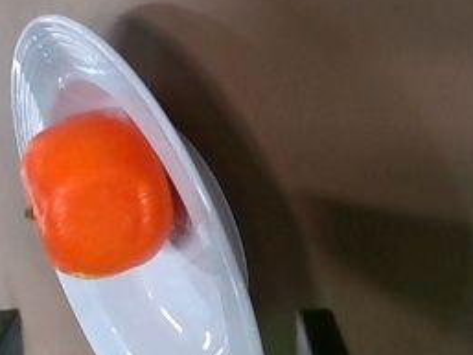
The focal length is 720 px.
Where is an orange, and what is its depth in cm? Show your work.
Pixel: (94, 177)
Endpoints: (72, 117), (126, 269)
Span in the image = sqrt((126 - 72)^2 + (269 - 117)^2) = 161 px
True span: about 6.6 cm
Depth = focal length * true span / span in the image = 720 * 6.6 / 161 = 29.5 cm
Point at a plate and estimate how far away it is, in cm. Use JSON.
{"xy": [172, 332], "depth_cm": 35.1}
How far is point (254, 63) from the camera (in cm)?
24.6
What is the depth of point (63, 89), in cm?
33.8
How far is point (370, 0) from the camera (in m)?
0.191
